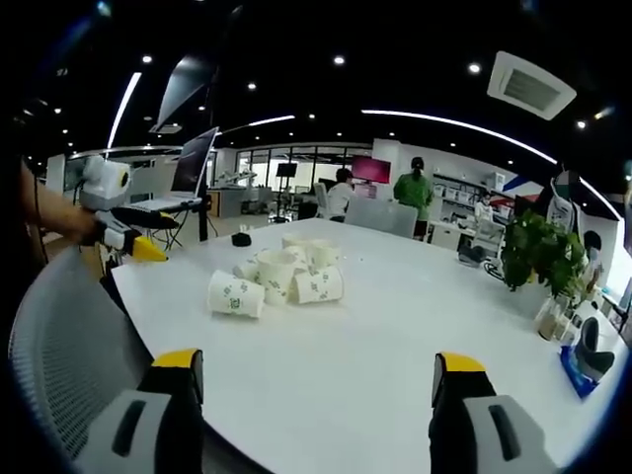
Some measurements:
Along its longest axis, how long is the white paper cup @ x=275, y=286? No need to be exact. About 10 cm.
